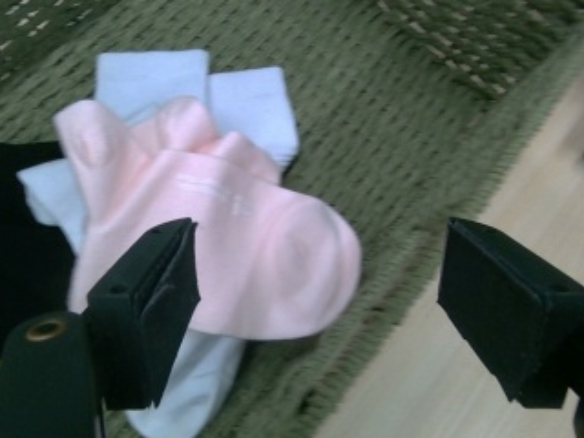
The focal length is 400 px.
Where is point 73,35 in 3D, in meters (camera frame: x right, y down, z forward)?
(-0.143, -0.120, 0.253)

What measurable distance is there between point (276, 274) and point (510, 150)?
0.109m

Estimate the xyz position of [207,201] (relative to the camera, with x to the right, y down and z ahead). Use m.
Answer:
(-0.039, -0.008, 0.181)

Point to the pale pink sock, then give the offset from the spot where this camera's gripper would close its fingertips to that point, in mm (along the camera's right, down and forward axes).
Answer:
[243, 247], offset (-29, 6, 73)

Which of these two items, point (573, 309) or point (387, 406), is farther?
point (387, 406)

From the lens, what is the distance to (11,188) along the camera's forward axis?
0.706 ft

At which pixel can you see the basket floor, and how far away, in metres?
(406,119), 0.275 metres

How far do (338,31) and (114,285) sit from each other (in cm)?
26.8

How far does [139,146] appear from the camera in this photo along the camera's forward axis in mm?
189

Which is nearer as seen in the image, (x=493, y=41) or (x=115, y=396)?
(x=115, y=396)

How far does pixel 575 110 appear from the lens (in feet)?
0.996

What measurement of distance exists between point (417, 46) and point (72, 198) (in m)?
0.251

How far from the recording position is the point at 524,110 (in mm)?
171

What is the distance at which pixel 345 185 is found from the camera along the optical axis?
10.13 inches

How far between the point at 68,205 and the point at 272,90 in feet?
0.459

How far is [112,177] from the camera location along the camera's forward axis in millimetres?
175

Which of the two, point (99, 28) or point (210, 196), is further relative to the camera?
point (99, 28)

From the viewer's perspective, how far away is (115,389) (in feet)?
0.228

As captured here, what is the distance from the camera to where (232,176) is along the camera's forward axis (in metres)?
0.190
